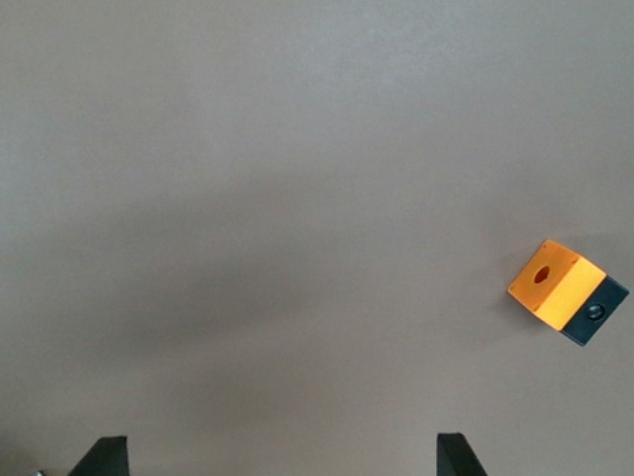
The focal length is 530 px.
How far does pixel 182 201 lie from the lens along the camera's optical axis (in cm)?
54.5

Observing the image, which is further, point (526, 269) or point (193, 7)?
point (526, 269)

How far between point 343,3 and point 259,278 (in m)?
0.288

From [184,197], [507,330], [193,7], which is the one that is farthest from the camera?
[507,330]

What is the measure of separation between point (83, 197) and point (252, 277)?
0.635 feet

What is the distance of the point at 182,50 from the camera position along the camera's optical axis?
1.675 feet

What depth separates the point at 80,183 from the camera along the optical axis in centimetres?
53.9

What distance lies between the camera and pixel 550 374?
0.601 meters

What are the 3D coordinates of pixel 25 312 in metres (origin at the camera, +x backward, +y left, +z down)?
(-0.570, 0.320, 0.082)

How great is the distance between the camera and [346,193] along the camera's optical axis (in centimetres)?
54.7

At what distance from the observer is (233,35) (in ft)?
1.668

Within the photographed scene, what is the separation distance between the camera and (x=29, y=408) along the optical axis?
0.597m

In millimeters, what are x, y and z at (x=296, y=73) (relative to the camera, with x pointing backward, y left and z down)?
(-518, 21, -160)

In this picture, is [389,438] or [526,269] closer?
[526,269]

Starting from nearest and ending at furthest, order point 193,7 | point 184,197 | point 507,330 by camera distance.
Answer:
1. point 193,7
2. point 184,197
3. point 507,330

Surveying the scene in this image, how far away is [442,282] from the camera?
1.875 ft

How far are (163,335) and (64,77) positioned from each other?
0.283 meters

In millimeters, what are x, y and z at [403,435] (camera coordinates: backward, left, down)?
(-616, -102, 236)

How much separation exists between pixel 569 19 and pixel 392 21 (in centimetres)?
17.3

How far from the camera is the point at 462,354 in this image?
0.592 meters

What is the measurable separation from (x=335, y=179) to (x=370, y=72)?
111mm

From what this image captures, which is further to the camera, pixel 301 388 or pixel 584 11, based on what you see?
pixel 301 388

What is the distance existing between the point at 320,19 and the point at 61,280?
1.252 ft
